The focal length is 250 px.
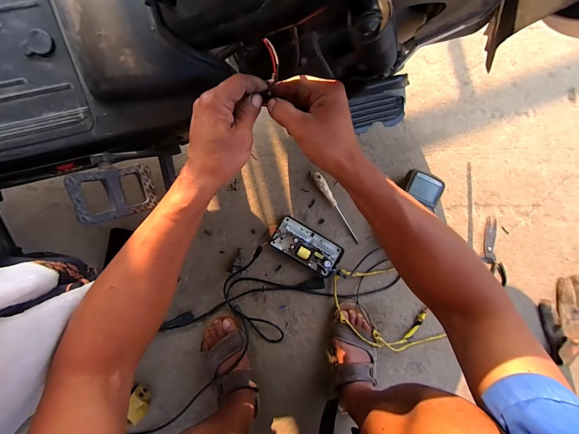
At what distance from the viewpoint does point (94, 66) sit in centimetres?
28.7

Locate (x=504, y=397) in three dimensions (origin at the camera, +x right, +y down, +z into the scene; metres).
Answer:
(0.187, 0.157, 0.221)

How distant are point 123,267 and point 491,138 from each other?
0.835 m

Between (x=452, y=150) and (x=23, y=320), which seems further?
(x=452, y=150)

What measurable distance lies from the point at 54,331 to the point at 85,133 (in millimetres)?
238

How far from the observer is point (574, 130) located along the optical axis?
644 millimetres

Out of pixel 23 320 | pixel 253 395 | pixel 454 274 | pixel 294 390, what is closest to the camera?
pixel 23 320

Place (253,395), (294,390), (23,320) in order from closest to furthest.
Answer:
(23,320)
(253,395)
(294,390)

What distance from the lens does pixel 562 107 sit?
2.136 ft

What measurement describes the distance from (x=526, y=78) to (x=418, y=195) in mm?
434

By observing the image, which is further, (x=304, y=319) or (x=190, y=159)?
(x=304, y=319)

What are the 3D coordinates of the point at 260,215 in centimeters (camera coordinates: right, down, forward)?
(-7.1, -0.4, 62.0)

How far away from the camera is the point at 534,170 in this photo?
2.143ft

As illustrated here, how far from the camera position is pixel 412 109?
0.646 m

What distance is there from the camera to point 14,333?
0.222 metres

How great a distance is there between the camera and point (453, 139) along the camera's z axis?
2.147 feet

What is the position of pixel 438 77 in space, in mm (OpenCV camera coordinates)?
(379, -355, 647)

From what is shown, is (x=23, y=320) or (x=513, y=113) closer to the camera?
(x=23, y=320)

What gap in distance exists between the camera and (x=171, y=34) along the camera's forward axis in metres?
0.281

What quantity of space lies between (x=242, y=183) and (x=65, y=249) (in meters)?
0.440

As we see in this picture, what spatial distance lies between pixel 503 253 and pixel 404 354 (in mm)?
361

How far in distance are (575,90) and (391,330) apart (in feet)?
2.553

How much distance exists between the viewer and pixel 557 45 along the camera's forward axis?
0.643 metres
